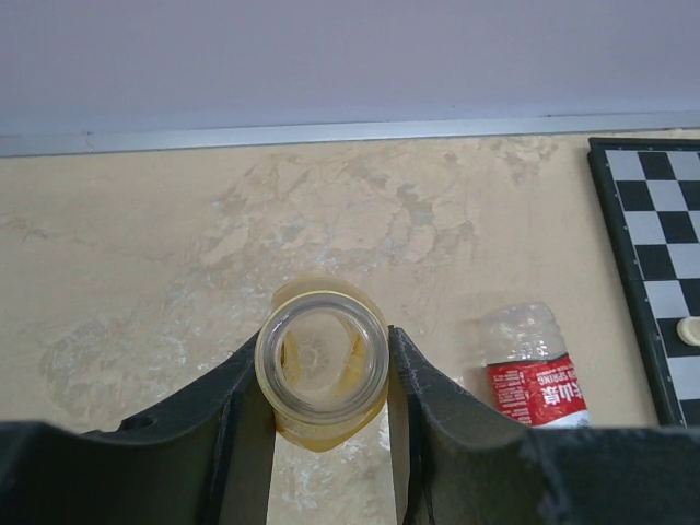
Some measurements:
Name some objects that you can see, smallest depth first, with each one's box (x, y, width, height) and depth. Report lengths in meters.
1. plastic bottle with red label: [481, 302, 109, 126], 0.315 m
2. black and white checkerboard: [588, 139, 112, 286], 0.429 m

